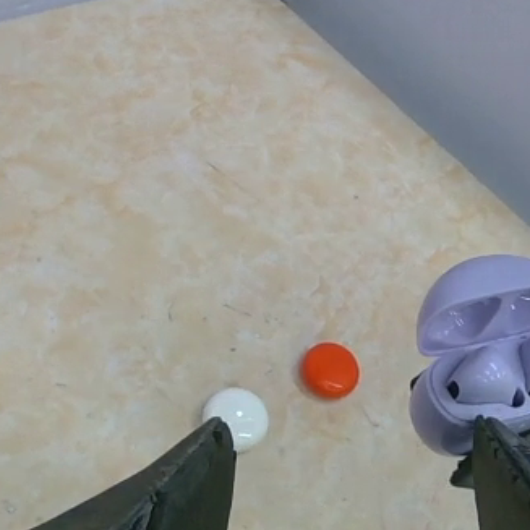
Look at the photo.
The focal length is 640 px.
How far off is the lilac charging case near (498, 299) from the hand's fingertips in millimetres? 47 mm.
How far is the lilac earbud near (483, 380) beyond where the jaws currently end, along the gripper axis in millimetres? 7 mm.
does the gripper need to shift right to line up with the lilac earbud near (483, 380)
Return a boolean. True
